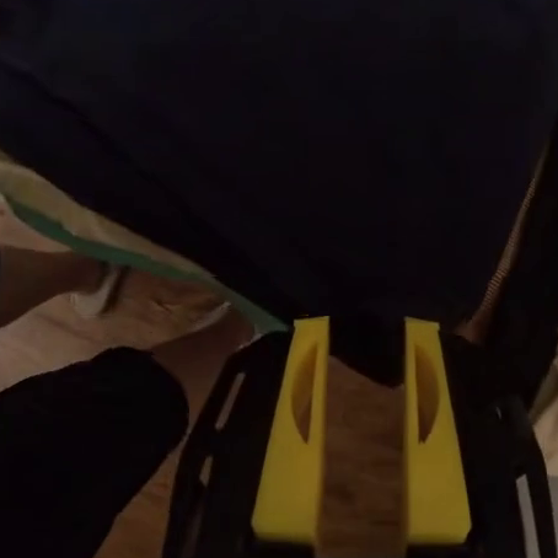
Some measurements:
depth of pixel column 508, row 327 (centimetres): 22.9
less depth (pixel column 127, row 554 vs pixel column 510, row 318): pixel column 510, row 318
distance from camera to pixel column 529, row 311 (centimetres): 22.2
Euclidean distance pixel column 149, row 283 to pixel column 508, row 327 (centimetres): 81.2
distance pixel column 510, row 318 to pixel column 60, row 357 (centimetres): 107.0
